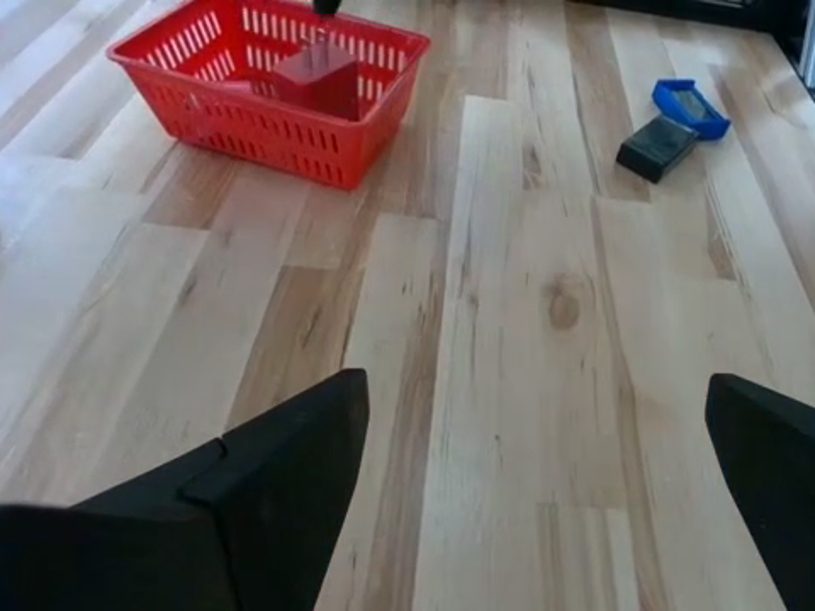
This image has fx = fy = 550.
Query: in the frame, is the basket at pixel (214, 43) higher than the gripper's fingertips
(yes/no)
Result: Yes
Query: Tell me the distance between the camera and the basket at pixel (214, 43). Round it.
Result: Roughly 36 centimeters
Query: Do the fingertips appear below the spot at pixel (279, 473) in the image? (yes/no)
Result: No
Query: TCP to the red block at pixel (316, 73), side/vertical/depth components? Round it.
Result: 11 centimeters left, then 8 centimeters up, then 24 centimeters forward
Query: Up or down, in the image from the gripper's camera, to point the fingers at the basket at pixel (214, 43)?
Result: Up
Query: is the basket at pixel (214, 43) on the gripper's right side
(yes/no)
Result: No
